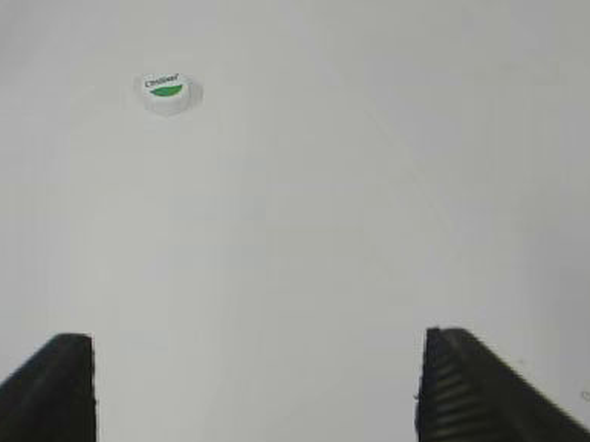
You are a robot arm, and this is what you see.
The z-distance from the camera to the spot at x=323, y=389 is 38 cm.
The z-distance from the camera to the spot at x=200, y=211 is 44 cm.
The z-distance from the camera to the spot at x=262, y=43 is 53 cm.
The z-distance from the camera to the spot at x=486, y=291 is 42 cm.
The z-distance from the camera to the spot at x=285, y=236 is 43 cm.
